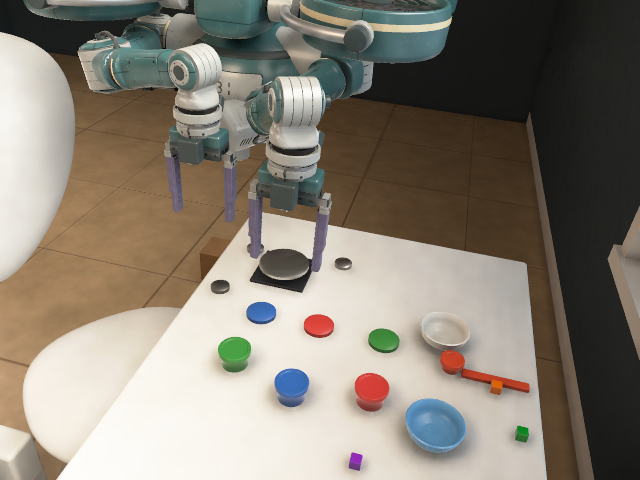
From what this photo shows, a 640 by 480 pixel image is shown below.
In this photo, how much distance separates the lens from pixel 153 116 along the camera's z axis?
3869 millimetres

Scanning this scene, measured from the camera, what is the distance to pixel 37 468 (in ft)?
4.444

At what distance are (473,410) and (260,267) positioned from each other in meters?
0.524

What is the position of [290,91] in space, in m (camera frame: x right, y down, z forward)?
(-0.034, -0.171, 0.636)

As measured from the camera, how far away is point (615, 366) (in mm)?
1581

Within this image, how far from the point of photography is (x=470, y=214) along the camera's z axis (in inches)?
118.11

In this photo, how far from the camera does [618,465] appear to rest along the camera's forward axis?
1433 mm

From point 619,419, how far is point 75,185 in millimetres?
2722

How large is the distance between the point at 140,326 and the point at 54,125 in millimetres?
513

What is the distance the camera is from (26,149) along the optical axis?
42.27 inches

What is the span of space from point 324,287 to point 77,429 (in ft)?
1.913

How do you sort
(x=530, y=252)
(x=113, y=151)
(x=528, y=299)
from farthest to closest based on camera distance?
(x=113, y=151), (x=530, y=252), (x=528, y=299)

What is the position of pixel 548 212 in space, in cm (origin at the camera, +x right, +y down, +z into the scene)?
(117.8, -14.2, 284.4)

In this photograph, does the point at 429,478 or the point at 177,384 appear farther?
the point at 177,384

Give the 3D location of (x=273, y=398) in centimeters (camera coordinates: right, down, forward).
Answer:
(-7.9, 26.9, 93.6)

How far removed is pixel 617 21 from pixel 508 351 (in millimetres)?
1846

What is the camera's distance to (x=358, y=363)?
3.335 feet

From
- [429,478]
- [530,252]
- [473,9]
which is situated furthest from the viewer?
[473,9]

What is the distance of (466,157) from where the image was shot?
362.7cm

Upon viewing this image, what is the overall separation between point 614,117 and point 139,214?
2162 millimetres

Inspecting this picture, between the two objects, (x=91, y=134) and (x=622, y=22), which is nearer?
(x=622, y=22)

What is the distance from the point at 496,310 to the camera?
1170 mm
